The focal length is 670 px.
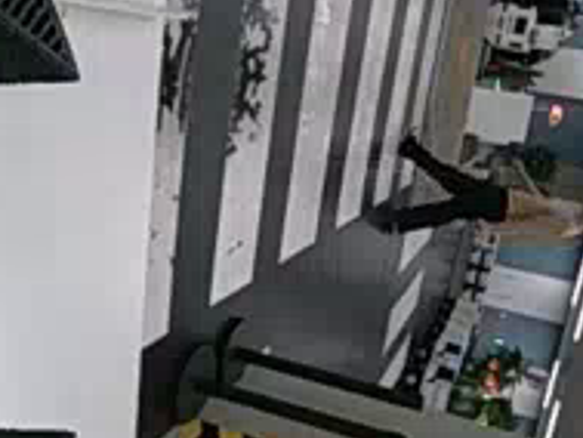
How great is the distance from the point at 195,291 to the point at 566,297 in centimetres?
1325.9

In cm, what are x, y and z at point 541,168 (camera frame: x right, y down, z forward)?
(536.8, -108.4, 1423.0)

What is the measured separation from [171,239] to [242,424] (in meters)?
0.93

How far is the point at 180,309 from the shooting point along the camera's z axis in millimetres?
2478

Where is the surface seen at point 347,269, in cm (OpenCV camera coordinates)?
(40.2, 36.9, 477.2)

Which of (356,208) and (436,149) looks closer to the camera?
(356,208)

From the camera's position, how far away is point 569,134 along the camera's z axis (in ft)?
46.06

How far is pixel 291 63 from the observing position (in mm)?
2987

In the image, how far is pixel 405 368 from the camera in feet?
30.99

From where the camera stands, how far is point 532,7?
27.601ft

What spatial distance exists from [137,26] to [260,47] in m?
2.09

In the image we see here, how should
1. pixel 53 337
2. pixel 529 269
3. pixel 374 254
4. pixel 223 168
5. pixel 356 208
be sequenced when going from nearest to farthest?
pixel 53 337
pixel 223 168
pixel 356 208
pixel 374 254
pixel 529 269

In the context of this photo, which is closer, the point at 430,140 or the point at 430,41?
the point at 430,41

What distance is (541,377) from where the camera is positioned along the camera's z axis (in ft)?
45.12

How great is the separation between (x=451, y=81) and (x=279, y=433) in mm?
5045

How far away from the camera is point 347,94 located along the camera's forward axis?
151.37 inches

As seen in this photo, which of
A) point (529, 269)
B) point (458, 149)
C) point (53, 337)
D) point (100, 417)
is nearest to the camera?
point (53, 337)

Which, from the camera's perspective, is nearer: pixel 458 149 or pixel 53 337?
pixel 53 337

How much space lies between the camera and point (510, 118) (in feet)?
28.05

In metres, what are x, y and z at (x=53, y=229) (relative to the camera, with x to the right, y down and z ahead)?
(-0.195, 0.010, 0.558)

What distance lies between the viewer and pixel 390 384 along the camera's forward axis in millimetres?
8300

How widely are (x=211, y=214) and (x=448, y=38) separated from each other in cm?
467.8

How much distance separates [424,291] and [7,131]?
30.460 ft
